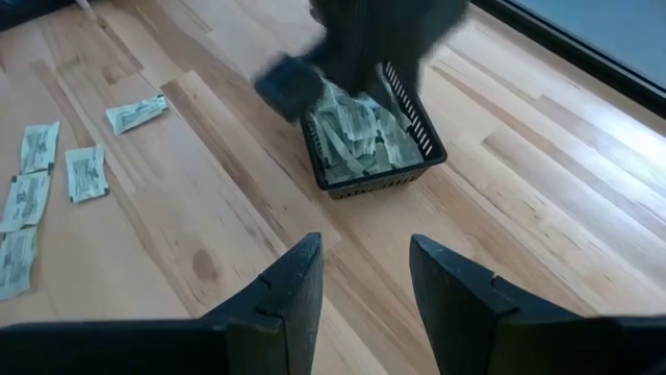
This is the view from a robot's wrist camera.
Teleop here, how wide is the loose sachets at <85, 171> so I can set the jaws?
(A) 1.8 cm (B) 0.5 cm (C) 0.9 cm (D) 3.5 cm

D

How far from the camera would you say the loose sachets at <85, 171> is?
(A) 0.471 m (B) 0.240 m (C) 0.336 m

C

